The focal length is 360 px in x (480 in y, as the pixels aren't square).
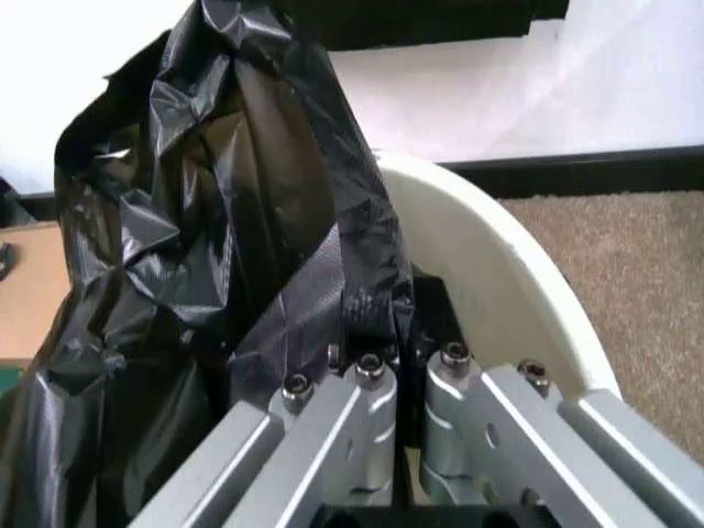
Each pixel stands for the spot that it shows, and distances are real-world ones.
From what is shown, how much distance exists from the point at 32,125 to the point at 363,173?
2.199ft

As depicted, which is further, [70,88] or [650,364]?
[70,88]

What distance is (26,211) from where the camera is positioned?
70.3cm

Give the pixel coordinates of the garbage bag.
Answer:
[198,243]

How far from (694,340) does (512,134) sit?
0.813 ft

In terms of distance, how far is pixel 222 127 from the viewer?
15.1 centimetres

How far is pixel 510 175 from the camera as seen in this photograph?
0.47 meters

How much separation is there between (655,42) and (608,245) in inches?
6.65

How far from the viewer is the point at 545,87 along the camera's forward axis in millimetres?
386

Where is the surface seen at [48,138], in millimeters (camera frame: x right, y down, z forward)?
(-478, -154, 565)

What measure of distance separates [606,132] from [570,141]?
0.04m

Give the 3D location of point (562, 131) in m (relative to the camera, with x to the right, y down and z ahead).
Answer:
(0.254, -0.120, 0.417)

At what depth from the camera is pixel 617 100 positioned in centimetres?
38.3

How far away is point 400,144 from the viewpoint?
0.47 m

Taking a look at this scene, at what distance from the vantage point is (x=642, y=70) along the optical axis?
1.177ft

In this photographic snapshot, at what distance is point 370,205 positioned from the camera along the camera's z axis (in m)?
0.12
